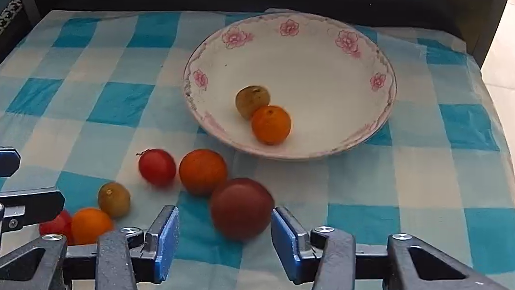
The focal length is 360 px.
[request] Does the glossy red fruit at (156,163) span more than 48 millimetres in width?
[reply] nope
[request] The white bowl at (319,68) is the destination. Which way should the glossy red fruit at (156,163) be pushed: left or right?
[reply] right
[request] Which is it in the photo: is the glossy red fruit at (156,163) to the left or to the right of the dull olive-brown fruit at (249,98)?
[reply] left
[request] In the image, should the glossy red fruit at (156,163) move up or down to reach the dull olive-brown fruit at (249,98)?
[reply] up
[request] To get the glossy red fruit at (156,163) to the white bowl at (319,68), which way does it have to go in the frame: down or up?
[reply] up
